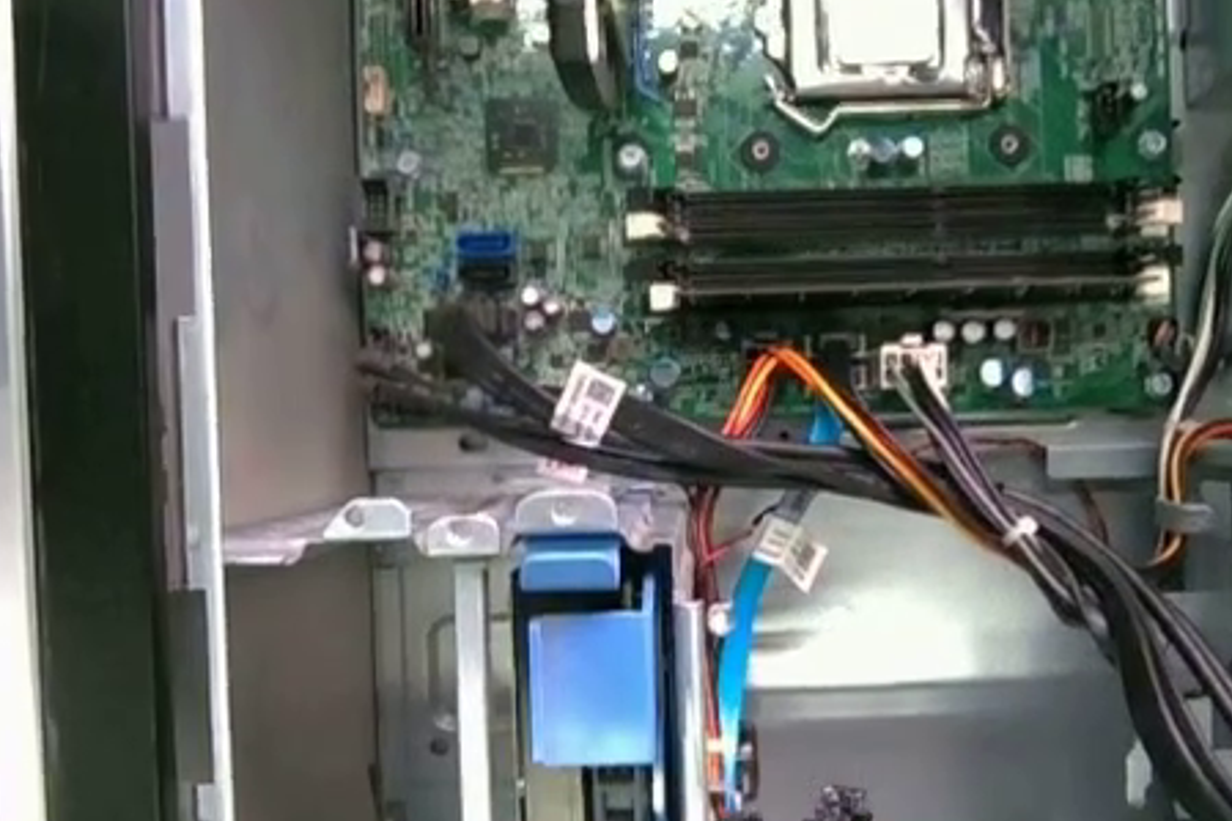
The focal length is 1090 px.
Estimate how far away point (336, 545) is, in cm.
19.1
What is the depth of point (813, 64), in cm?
32.0
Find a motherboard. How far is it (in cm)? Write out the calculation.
Pixel: (753, 53)
Edges: (360, 90), (1167, 90)
Span in the image = 1167 - 360 = 807 px
True span ≈ 24.1 cm
Depth = focal length · true span / span in the image = 1090 · 24.1 / 807 = 32.6 cm
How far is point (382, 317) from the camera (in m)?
0.32
